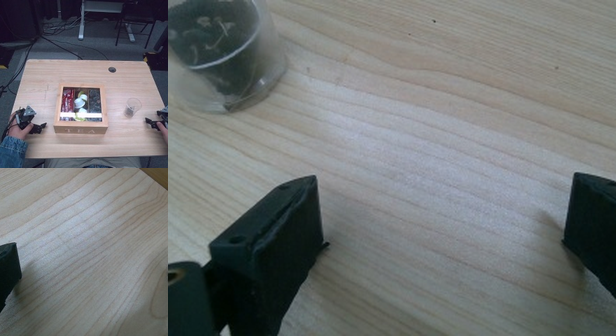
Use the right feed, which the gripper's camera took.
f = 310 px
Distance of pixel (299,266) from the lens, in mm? Its depth is about 74 millimetres.
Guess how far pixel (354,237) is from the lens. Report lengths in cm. Looks like 10.4 centimetres.
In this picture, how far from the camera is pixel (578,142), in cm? I'd say 11.6 centimetres.
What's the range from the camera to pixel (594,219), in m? Depth: 0.073 metres.
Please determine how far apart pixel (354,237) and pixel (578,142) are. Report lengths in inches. Around 3.7 inches, point to point.
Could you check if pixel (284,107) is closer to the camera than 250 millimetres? yes
